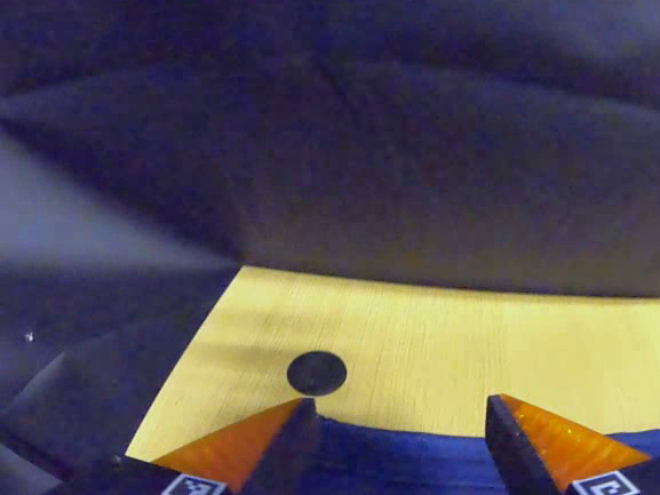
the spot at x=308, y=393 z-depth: 31.2 centimeters
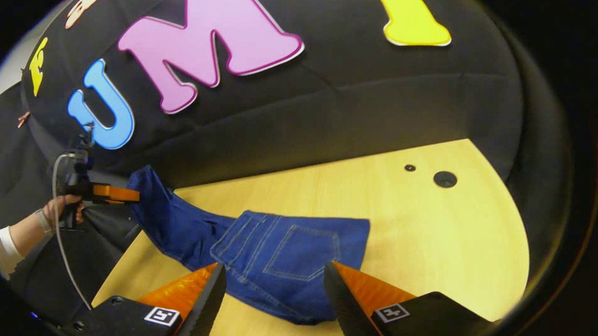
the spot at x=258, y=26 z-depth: 27.9 centimeters
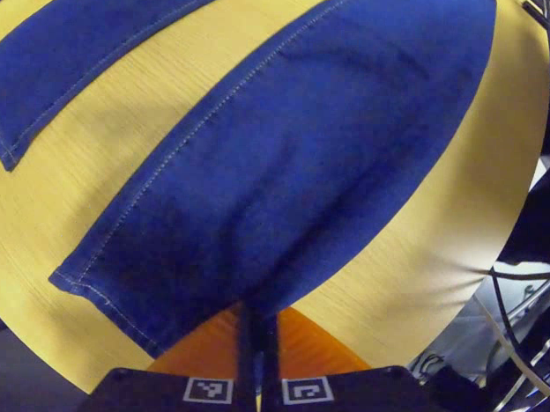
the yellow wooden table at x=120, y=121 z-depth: 14.8 centimeters
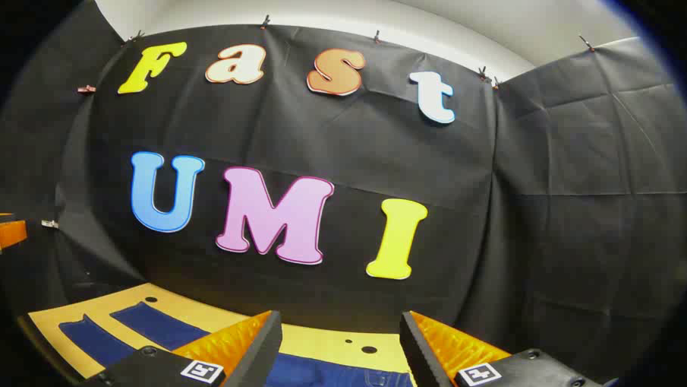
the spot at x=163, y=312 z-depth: 53.9 centimeters
